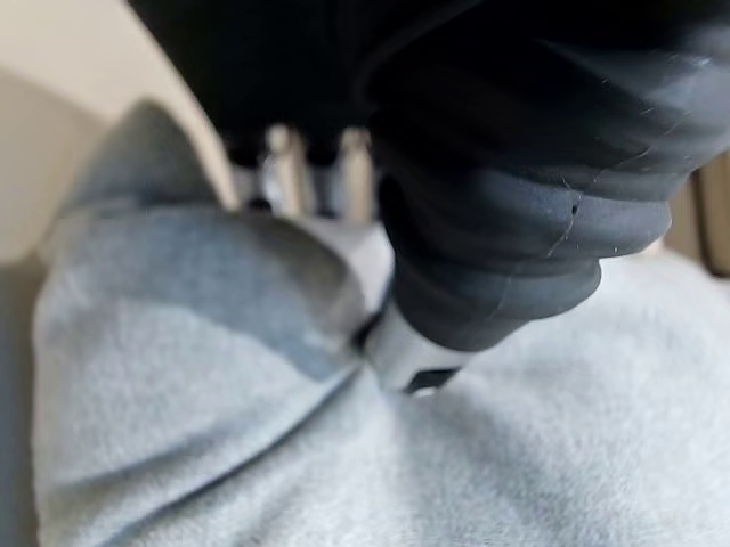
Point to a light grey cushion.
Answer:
(207, 411)

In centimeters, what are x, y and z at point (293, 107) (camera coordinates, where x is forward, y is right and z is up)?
(9.6, -2.1, 5.0)

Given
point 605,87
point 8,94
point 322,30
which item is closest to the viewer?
point 605,87

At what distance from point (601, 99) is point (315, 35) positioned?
0.058 m

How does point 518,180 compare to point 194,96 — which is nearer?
point 518,180

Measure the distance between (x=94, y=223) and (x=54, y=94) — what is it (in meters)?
0.149

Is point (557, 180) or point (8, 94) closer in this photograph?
point (557, 180)

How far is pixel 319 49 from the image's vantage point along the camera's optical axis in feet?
0.263

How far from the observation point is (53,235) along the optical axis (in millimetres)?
97

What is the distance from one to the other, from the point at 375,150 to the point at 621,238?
0.053 meters

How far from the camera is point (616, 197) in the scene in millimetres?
68

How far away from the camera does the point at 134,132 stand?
0.351 feet

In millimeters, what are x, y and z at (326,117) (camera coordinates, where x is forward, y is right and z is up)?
(100, -13, 49)

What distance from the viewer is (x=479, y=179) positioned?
0.221 ft

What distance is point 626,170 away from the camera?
0.063 meters

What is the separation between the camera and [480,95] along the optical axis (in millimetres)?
61

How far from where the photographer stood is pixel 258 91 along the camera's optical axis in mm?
91
